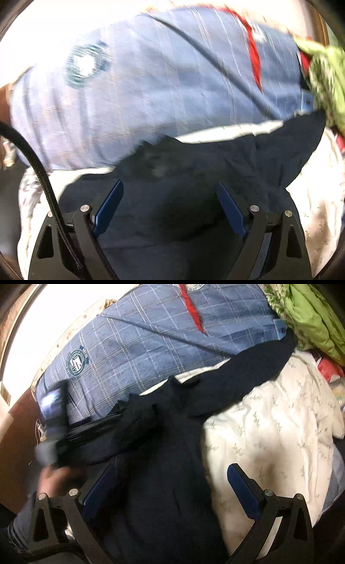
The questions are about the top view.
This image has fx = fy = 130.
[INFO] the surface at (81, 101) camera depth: 29.9 cm
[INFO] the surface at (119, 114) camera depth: 32.6 cm
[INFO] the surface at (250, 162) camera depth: 22.7 cm
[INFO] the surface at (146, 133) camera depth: 34.7 cm
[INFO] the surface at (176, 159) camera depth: 28.6 cm
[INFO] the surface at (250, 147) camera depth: 23.2 cm
